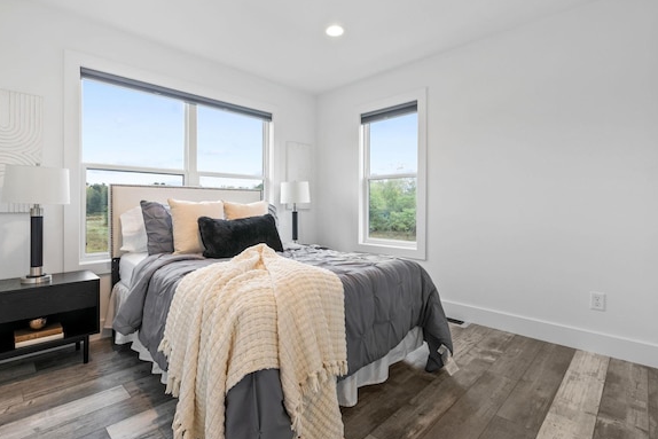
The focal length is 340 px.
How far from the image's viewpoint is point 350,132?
412cm

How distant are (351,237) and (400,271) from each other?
6.73 feet

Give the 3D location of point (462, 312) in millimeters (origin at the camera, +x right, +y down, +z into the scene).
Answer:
(1261, 875, 3239)

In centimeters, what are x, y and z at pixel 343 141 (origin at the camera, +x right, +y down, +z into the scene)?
(18, -98, 420)

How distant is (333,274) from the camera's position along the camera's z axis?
1.73m

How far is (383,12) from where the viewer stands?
2.58 m

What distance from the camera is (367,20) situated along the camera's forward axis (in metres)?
2.69

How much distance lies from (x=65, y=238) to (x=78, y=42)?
1.55 metres

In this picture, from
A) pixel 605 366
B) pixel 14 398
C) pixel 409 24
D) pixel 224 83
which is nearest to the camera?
pixel 14 398

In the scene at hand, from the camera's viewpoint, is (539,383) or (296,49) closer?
(539,383)

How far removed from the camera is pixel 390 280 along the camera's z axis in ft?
6.61

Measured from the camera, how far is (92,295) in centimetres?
229

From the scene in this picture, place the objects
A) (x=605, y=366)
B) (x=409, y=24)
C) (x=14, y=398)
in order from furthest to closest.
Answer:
(x=409, y=24)
(x=605, y=366)
(x=14, y=398)

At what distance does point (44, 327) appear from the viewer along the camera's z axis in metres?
2.24

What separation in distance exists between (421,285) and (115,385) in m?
1.96

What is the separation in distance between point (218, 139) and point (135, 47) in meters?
1.09

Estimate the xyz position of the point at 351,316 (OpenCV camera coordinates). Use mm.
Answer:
(113, 497, 1742)

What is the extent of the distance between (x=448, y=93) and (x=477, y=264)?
1651 mm

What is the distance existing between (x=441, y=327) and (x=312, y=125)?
3130 millimetres

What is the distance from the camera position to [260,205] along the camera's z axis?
10.2 ft

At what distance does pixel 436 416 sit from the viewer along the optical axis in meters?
1.75
